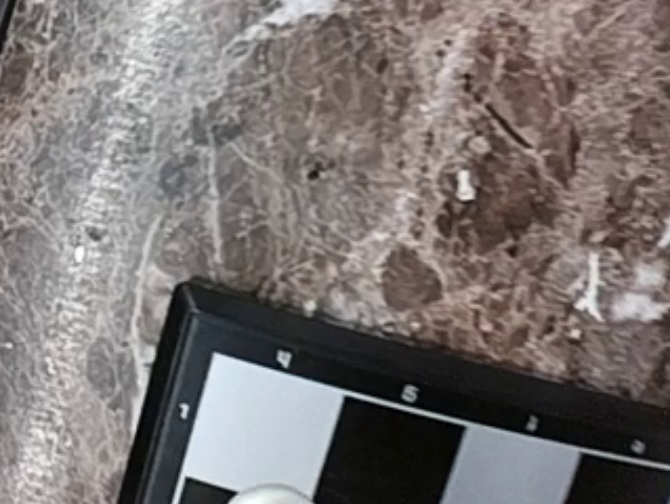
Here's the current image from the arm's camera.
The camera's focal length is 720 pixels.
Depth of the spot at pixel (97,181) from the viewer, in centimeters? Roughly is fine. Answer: Roughly 19 centimeters
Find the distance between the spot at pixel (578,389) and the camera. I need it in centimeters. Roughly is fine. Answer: Roughly 17 centimeters
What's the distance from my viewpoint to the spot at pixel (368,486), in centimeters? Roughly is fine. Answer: Roughly 17 centimeters
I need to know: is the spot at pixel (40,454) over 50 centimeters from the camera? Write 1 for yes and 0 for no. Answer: 0
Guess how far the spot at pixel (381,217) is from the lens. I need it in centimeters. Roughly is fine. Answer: Roughly 19 centimeters
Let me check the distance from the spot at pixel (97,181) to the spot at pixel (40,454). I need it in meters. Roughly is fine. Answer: Roughly 0.08 meters
